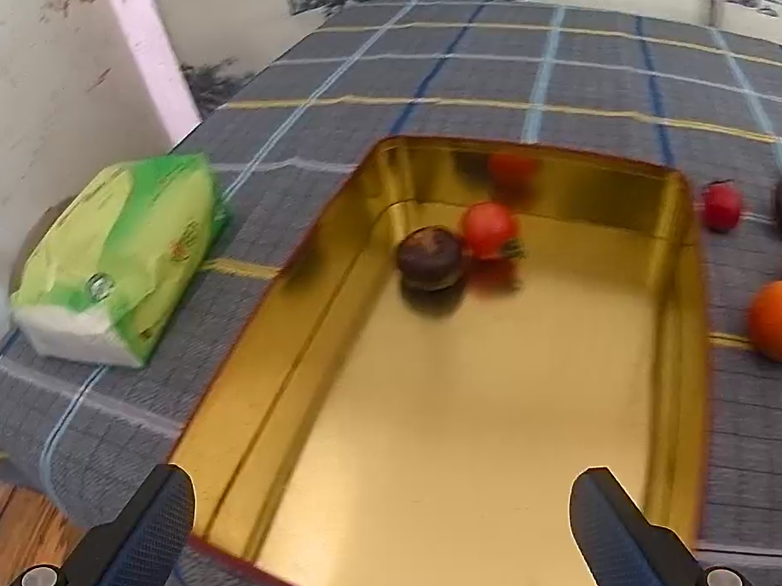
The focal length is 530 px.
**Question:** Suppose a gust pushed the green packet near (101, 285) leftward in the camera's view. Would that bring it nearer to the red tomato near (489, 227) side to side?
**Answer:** no

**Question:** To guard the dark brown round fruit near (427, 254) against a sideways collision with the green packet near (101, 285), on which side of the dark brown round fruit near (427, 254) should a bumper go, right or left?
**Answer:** left

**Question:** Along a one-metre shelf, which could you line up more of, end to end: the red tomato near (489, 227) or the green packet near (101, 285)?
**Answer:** the red tomato

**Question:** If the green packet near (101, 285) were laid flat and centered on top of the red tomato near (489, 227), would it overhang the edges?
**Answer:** yes

